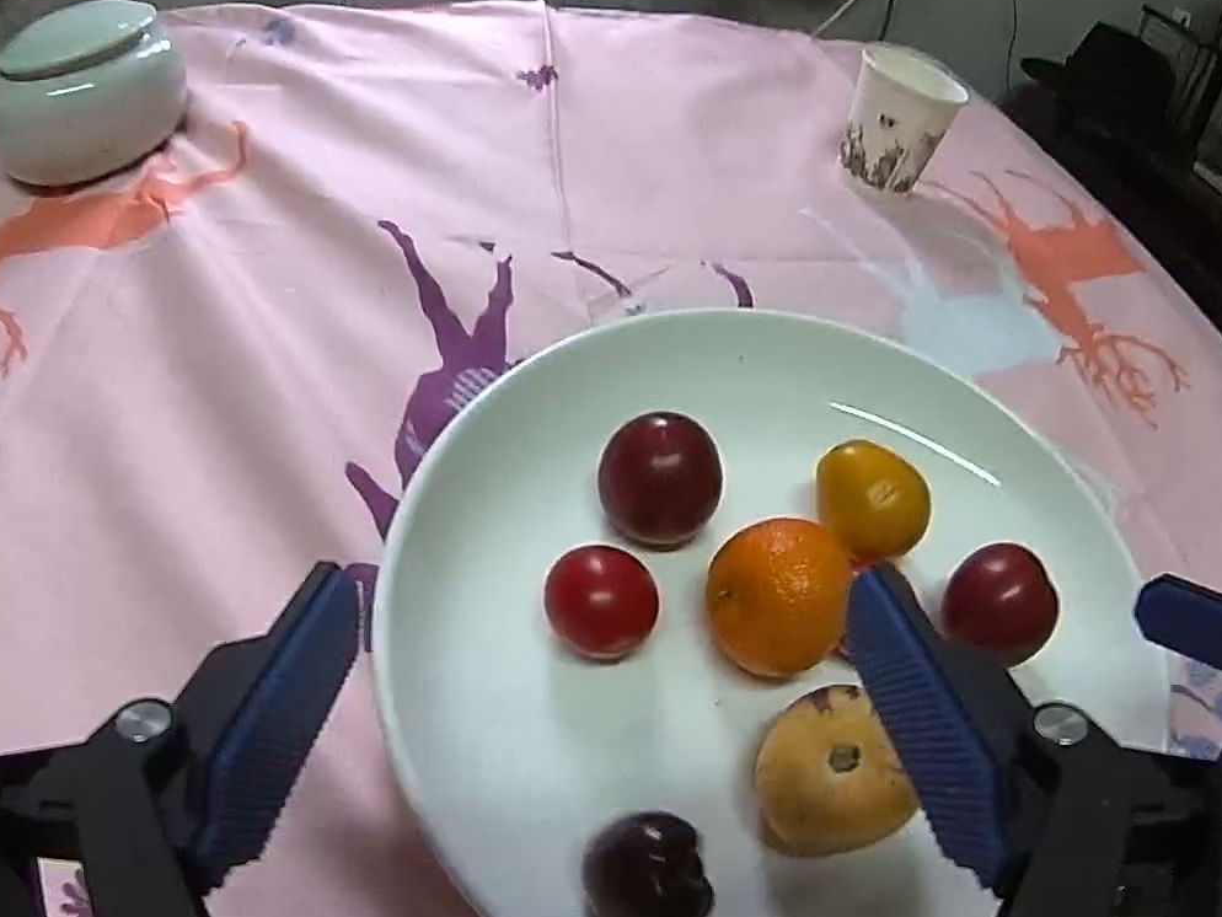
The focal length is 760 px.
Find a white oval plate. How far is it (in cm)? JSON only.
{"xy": [521, 745], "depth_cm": 18.5}
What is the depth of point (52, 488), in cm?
22.0
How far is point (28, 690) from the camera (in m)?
0.168
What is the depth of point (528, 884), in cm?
14.7
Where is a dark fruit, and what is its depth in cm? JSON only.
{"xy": [658, 467], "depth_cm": 22.6}
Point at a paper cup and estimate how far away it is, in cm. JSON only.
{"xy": [904, 101], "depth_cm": 40.2}
